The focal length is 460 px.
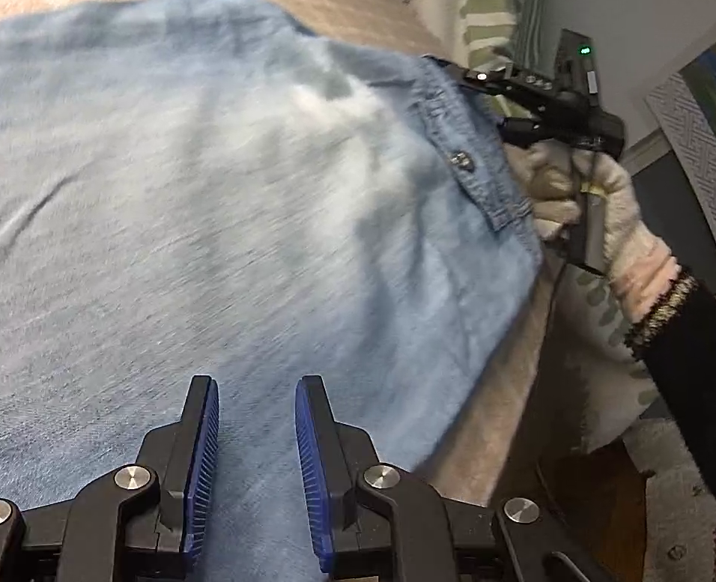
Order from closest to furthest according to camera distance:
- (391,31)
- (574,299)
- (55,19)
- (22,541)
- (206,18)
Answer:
(22,541), (55,19), (206,18), (391,31), (574,299)

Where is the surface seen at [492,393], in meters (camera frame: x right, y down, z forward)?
(0.080, 0.059, 0.257)

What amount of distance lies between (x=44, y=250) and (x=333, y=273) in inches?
4.11

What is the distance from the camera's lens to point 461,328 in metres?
0.22

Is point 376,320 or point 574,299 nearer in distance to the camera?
point 376,320

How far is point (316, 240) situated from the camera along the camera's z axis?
0.583ft

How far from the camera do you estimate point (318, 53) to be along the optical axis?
0.24 m

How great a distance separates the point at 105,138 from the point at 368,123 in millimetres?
151

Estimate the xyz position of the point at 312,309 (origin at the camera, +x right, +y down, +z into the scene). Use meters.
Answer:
(-0.016, 0.007, 0.162)

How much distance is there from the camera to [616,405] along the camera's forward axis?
69.5cm

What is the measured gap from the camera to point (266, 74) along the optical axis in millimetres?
208

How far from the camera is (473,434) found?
0.23m

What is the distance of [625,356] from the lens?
0.66m

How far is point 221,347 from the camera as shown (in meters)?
0.13

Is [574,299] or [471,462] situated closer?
[471,462]

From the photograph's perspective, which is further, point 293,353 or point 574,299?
point 574,299

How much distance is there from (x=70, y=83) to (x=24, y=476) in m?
0.14

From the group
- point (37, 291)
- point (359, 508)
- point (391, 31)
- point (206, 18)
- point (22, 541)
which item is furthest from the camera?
point (391, 31)

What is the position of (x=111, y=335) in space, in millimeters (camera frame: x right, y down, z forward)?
(-65, 13, 110)

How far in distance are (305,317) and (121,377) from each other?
69 millimetres

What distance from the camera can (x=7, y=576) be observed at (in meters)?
0.04

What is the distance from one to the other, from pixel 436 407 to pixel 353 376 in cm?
4.5

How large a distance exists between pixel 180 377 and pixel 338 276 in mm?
78
